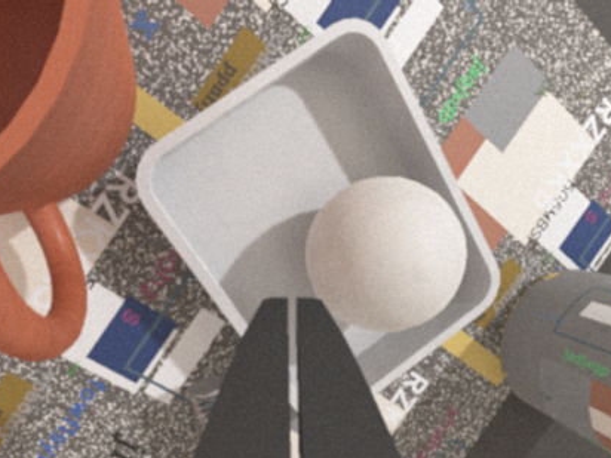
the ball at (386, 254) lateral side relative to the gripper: right
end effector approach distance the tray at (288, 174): 91 millimeters
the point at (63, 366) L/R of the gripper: left
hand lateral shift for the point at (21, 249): left 98 millimeters
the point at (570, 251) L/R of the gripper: right
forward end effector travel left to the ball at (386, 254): 37 millimeters
